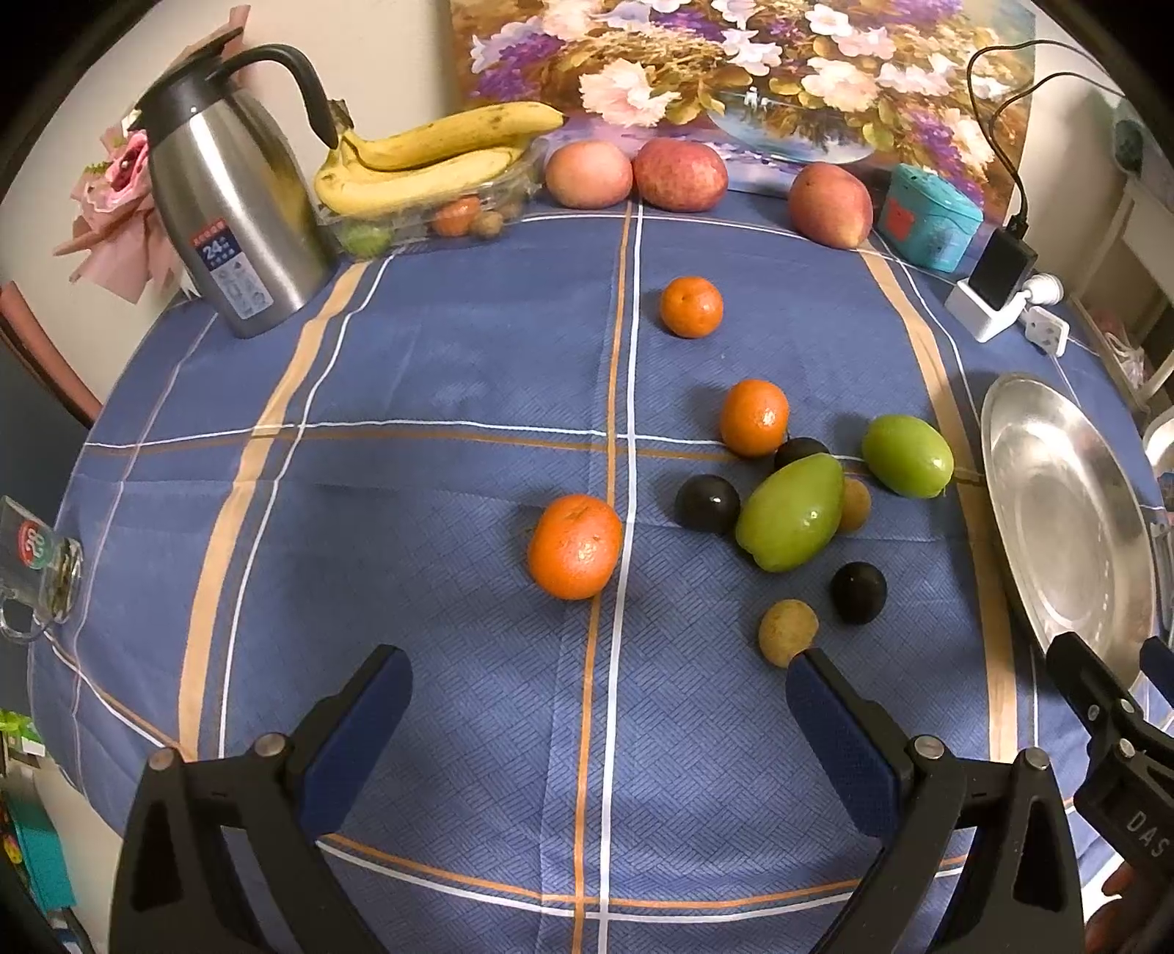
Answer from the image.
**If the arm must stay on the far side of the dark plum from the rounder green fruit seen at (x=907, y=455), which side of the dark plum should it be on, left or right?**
Left.

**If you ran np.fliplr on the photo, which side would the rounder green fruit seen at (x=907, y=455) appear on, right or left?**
Left.

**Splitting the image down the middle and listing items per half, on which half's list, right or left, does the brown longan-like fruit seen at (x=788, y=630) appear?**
Right.

